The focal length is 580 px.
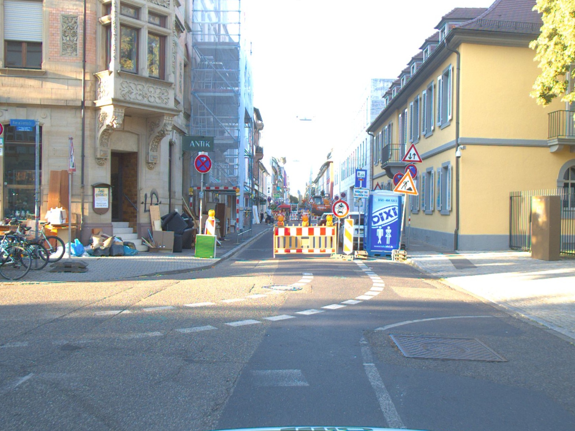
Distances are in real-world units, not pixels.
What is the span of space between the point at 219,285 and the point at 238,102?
595 inches

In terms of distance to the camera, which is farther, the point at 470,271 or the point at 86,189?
the point at 86,189

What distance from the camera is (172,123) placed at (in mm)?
19711

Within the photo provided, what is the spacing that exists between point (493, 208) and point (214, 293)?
49.0 feet

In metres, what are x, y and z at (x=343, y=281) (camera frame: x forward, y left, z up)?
(13.33, -1.29, -1.43)

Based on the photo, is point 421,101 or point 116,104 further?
point 421,101

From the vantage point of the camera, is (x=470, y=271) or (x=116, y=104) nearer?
(x=470, y=271)

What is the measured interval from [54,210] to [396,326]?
13.6 metres

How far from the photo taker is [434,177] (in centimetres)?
2631

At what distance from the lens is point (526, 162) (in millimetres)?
22477

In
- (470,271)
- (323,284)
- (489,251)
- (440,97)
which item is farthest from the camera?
(440,97)

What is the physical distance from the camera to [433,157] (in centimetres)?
2674

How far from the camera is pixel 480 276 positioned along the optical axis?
15.1 meters

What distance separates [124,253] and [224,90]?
34.1ft

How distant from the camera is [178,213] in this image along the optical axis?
23.3m

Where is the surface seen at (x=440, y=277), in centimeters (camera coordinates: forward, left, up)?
(1514, -400, -154)

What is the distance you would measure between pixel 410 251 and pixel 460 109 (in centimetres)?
555

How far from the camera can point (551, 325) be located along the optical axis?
8563mm

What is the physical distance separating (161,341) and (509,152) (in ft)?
62.2

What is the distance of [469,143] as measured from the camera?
22.0m

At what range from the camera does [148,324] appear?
7.72m

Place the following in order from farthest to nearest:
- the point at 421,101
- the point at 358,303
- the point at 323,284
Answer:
the point at 421,101
the point at 323,284
the point at 358,303

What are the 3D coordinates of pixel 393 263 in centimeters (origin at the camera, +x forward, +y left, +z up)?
(1903, -349, -149)
